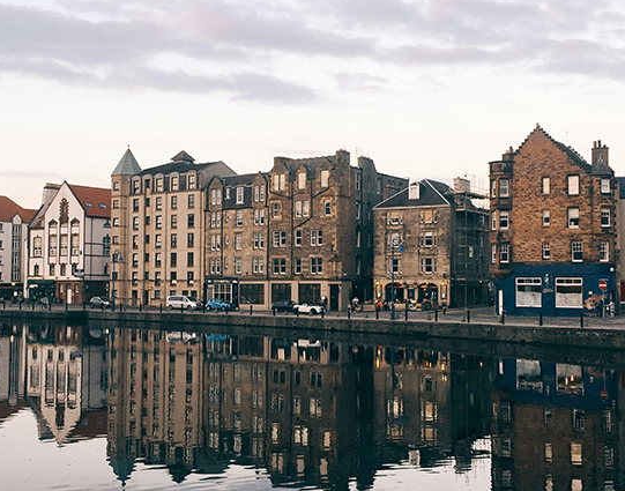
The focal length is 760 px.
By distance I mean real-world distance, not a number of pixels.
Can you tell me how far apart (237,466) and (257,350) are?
31346mm

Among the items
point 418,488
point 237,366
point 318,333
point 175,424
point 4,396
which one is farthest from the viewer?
point 318,333

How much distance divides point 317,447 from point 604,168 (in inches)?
2077

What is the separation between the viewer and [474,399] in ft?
103

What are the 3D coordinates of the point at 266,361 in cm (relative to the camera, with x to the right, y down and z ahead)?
(-280, 702, 4601)

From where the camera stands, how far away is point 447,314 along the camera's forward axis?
69820 millimetres

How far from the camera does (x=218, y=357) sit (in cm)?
4753

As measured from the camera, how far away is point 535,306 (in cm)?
6682

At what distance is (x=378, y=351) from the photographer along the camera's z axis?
50.4 metres

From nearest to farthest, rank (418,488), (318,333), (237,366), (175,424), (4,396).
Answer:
(418,488) < (175,424) < (4,396) < (237,366) < (318,333)

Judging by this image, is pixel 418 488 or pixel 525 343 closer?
pixel 418 488

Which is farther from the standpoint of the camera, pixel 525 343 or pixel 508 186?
pixel 508 186

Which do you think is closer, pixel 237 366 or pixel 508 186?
pixel 237 366

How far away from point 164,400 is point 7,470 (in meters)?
11.7

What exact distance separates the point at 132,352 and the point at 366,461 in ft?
106

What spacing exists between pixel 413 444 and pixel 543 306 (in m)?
46.3

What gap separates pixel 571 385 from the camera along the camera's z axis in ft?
114

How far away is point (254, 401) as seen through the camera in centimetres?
3150

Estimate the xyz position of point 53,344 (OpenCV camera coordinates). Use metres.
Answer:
(-19.74, 7.59, 58.17)

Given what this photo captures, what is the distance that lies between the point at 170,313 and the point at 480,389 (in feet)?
160

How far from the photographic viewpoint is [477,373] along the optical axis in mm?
38761

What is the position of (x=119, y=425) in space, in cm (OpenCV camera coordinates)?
(-691, 647, 2724)

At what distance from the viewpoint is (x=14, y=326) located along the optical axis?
257ft
